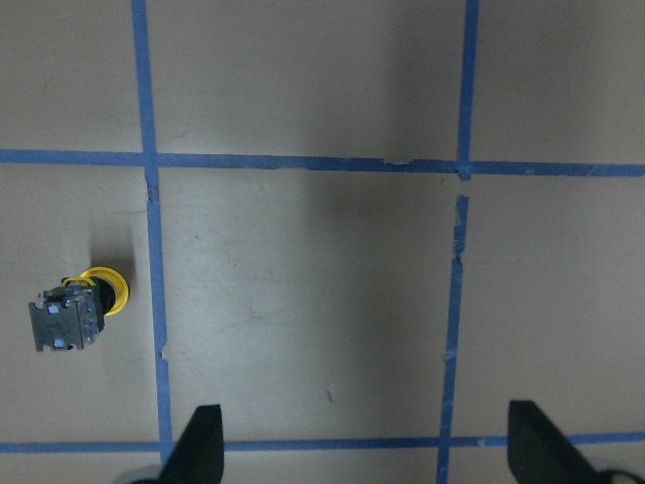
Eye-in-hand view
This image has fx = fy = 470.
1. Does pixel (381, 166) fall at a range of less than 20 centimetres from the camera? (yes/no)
no
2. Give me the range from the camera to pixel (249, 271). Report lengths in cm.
33.9 centimetres
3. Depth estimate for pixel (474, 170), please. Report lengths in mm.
338 millimetres
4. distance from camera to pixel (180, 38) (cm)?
30.8 centimetres
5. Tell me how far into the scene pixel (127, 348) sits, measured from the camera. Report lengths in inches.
13.4 inches
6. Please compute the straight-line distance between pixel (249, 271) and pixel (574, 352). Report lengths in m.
0.263 metres
